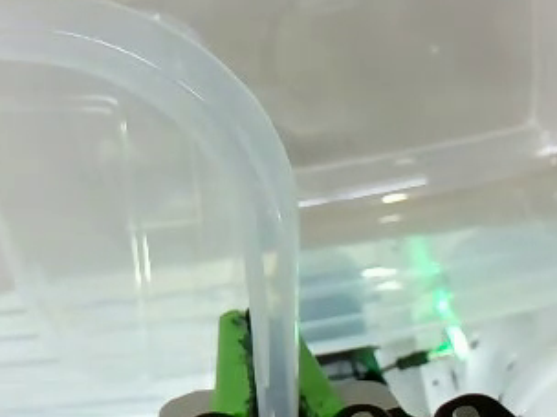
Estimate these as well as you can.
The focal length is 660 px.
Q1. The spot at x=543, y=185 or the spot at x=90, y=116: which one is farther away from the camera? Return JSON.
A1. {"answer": "spot at x=543, y=185"}

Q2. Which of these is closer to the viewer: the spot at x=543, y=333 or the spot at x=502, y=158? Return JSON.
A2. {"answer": "spot at x=502, y=158"}

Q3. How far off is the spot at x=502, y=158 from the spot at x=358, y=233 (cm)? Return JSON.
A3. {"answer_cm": 9.8}

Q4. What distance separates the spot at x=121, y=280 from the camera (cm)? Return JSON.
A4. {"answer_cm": 38.5}

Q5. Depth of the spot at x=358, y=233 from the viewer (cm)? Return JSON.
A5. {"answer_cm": 39.3}

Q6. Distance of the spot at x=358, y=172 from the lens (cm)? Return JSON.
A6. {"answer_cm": 37.5}

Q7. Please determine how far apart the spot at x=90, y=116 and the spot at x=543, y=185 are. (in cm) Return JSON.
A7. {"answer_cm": 27.1}

